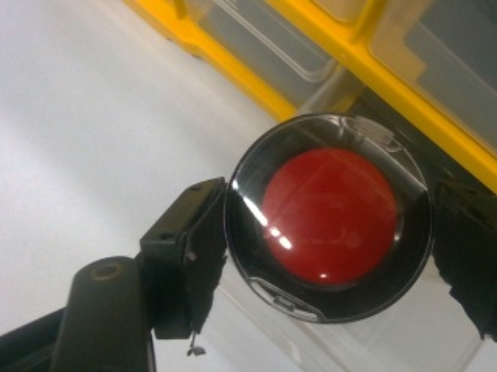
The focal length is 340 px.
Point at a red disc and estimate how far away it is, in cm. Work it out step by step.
Pixel: (328, 210)
Endpoints: (329, 149), (329, 284)
Size in the image = 284 - 149 = 135 px
True size: about 3.3 cm
Distance = focal length * true size / size in the image = 340 * 3.3 / 135 = 8.3 cm
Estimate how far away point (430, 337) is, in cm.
23.4
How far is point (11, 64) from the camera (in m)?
0.239
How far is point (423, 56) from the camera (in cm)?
11.9
